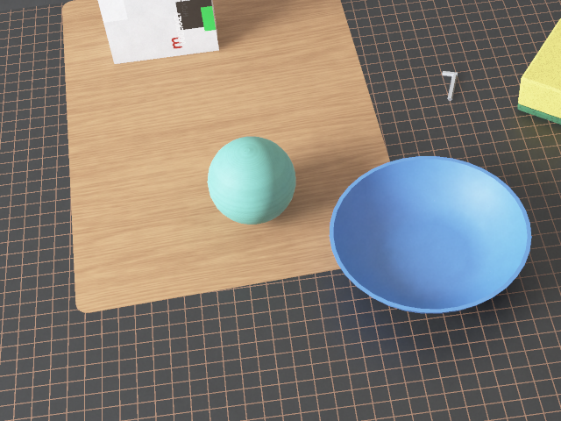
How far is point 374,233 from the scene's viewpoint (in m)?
0.840

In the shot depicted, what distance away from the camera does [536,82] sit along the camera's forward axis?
0.891m

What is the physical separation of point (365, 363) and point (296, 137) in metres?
0.230

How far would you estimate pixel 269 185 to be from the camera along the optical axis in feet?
2.679

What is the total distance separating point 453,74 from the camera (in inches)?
37.42

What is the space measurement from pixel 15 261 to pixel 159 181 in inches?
5.27

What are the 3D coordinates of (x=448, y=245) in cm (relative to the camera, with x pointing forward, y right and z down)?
(83.1, 12.8, 2.6)

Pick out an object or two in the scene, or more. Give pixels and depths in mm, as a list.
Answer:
- hex key (452, 82): 944 mm
- bowl (429, 234): 839 mm

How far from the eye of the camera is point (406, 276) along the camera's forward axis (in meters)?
0.815

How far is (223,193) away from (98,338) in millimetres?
142

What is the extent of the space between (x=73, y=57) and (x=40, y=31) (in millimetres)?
54

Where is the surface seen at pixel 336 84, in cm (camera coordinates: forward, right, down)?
(95.8, 4.9, -11.1)

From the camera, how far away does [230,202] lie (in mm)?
822

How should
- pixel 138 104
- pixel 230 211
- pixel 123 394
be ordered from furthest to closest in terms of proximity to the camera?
pixel 138 104 > pixel 230 211 > pixel 123 394

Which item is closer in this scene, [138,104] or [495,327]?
[495,327]

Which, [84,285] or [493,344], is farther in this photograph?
[84,285]

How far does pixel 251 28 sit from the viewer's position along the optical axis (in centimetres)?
101.5

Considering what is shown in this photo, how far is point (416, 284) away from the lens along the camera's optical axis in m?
0.810
